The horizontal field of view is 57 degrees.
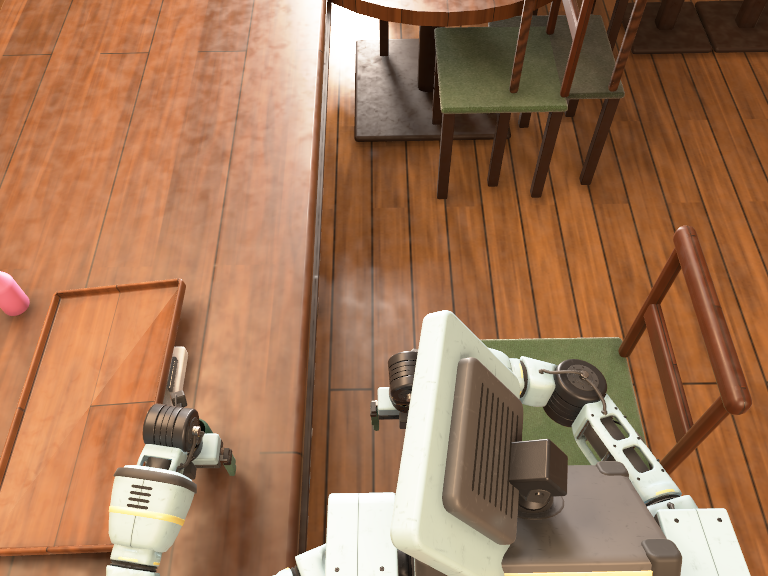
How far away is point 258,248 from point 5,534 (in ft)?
2.460

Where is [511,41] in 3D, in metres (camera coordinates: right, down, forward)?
(0.453, -0.876, 2.488)

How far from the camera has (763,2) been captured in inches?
121.52

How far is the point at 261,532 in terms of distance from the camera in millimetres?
1256

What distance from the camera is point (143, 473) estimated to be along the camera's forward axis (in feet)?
3.395

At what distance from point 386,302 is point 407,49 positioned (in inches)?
52.39

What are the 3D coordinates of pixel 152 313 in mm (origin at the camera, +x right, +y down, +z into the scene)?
(-482, 53, 1458)

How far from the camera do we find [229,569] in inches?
48.09

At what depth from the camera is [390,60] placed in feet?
10.165

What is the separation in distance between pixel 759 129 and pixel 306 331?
2.319 meters

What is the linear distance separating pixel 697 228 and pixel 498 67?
3.133 feet

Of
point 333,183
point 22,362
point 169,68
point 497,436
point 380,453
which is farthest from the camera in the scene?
point 333,183

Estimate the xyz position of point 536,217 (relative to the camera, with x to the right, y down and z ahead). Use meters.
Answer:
(0.573, -0.265, 2.631)

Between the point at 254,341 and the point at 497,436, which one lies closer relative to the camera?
the point at 497,436

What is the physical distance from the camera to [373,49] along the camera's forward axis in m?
3.142

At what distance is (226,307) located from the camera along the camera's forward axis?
1.523 meters

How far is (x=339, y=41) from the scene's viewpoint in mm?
3223

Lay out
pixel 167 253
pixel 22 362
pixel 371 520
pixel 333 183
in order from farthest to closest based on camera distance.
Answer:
pixel 333 183 > pixel 167 253 > pixel 22 362 > pixel 371 520

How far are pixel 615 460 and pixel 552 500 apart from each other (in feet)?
0.717

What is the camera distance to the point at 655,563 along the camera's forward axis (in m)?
0.893

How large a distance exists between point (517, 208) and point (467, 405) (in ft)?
6.179

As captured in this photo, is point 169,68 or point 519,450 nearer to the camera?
point 519,450

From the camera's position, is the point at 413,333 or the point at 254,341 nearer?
the point at 254,341
